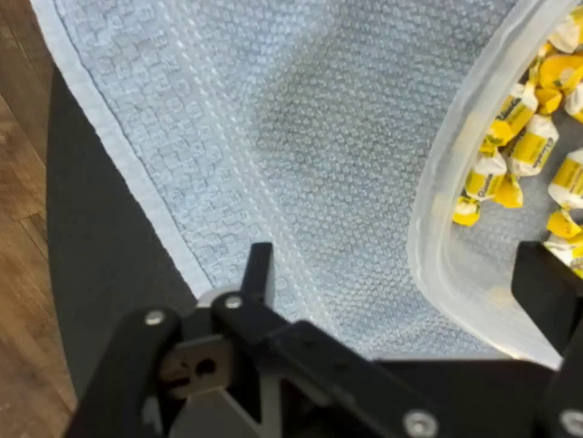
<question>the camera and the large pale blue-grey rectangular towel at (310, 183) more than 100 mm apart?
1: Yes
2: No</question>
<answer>1</answer>
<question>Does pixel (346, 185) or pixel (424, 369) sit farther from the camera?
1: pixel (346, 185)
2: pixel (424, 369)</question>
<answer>1</answer>
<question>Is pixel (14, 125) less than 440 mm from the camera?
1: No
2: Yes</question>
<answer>1</answer>
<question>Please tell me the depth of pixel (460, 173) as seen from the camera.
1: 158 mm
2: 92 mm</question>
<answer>1</answer>
